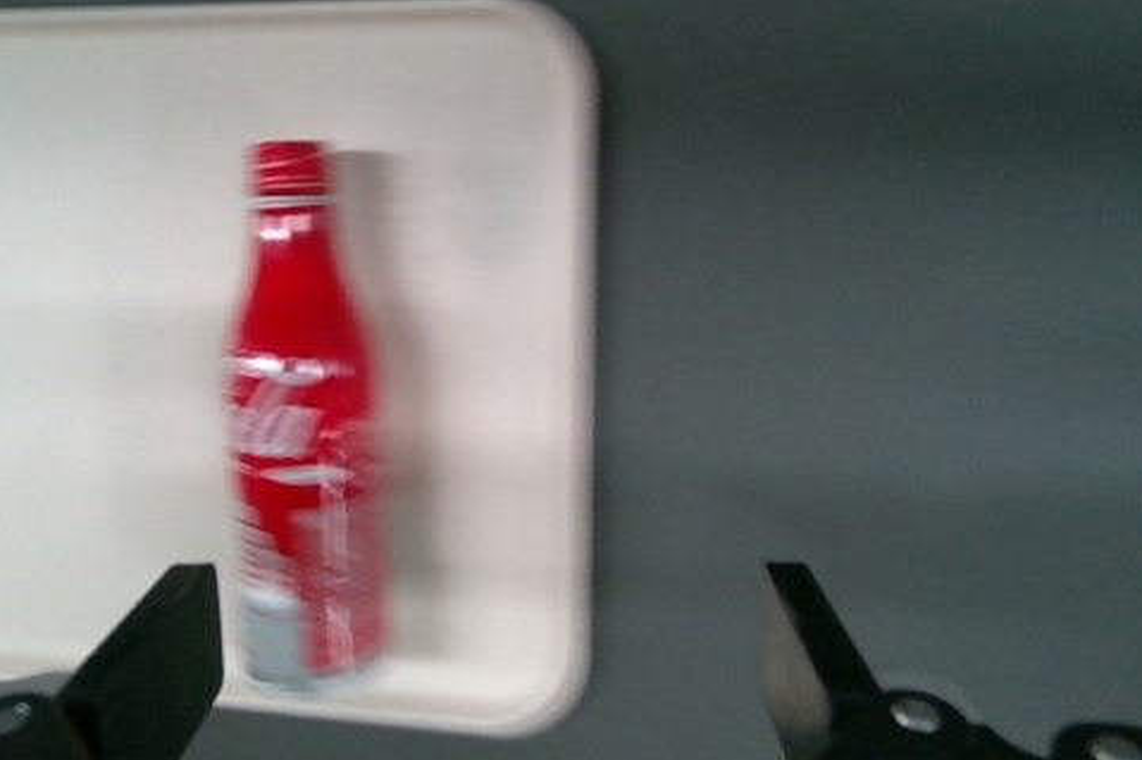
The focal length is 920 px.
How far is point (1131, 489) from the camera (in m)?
0.31
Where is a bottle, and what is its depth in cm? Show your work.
Location: (306, 468)
Edges: (285, 140), (320, 687)
Size in the image = √((320 − 285)² + (687 − 140)²) = 548 px
Real size ≈ 19.0 cm
Distance from the camera = focal length × real size / size in the image = 920 × 19.0 / 548 = 31.9 cm
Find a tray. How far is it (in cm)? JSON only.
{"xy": [5, 234], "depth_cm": 36.2}
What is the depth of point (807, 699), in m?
0.11
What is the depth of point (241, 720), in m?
0.36
